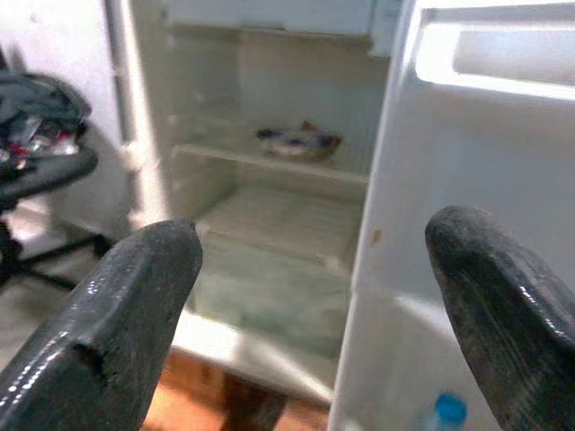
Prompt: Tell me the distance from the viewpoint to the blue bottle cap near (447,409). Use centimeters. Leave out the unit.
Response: 35.7

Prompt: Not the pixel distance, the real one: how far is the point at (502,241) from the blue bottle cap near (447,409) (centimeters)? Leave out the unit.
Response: 36.3

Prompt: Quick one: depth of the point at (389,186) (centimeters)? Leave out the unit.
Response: 31.5

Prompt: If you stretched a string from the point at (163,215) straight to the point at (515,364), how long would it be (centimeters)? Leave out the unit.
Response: 69.1

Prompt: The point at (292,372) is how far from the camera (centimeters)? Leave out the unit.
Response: 73.7

